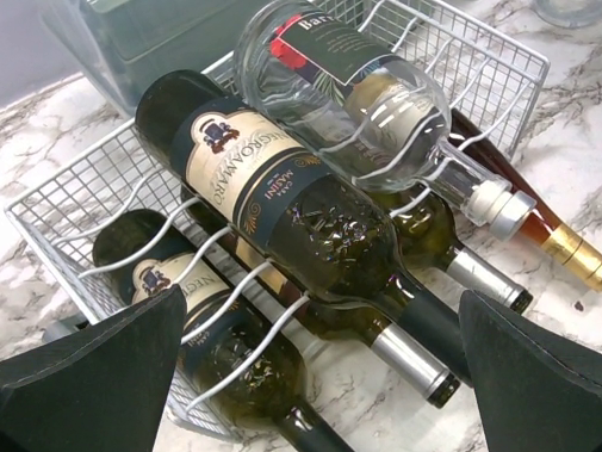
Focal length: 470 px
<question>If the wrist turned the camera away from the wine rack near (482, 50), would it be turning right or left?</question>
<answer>Left</answer>
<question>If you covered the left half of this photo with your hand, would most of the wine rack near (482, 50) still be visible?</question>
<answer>Yes</answer>
